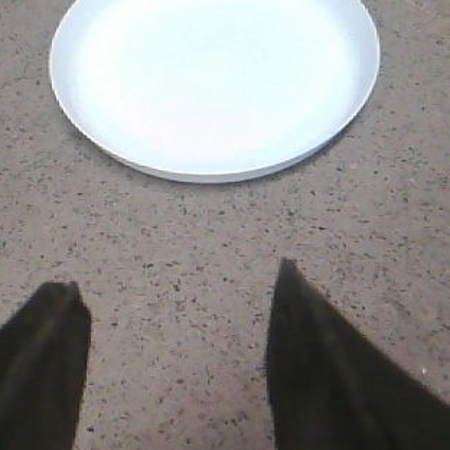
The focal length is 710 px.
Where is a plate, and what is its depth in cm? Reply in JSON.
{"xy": [211, 62], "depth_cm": 41.3}
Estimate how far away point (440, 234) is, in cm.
33.6
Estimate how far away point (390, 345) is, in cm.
30.6
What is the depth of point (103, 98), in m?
0.400
